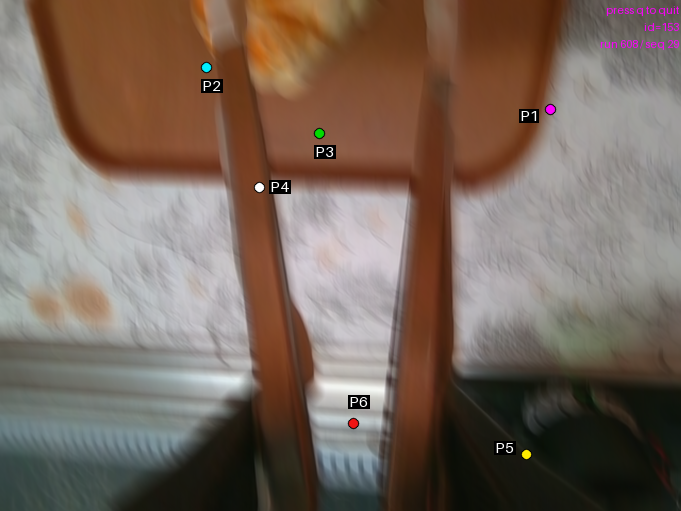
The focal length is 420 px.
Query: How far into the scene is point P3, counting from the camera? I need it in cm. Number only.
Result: 22.8
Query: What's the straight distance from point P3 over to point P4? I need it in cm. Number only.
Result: 15.3
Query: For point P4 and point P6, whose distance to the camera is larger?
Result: point P6
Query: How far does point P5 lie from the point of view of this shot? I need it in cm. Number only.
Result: 6.4
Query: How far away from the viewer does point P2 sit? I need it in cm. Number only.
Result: 22.4
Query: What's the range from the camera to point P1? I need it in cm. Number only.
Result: 20.6
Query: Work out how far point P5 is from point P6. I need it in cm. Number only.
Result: 26.3
